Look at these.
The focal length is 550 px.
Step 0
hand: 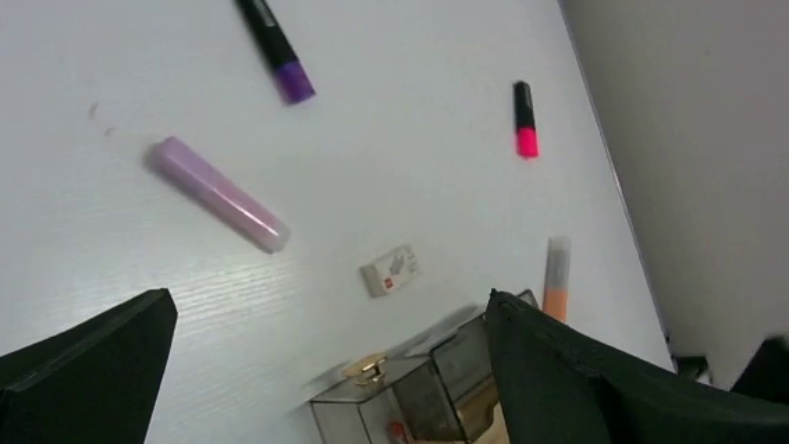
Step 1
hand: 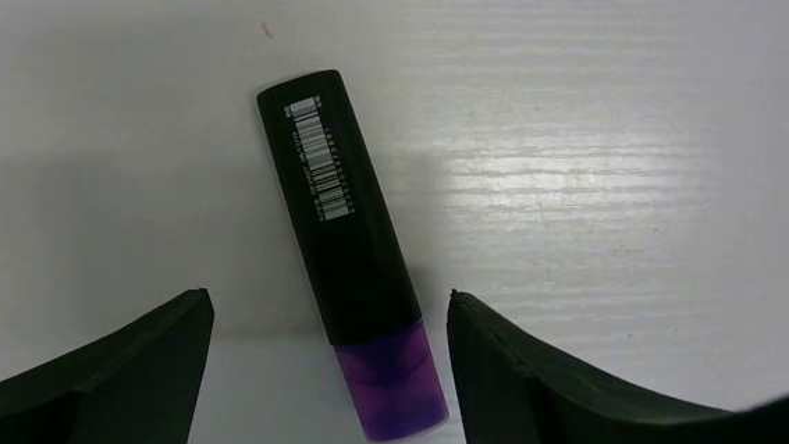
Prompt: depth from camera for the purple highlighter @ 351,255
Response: Estimated at 14.7 cm.

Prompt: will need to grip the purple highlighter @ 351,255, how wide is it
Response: I'd estimate 2.6 cm.

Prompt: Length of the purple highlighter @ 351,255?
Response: I'd guess 10.4 cm.

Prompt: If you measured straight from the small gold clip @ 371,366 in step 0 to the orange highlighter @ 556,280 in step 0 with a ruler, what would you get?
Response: roughly 34.3 cm

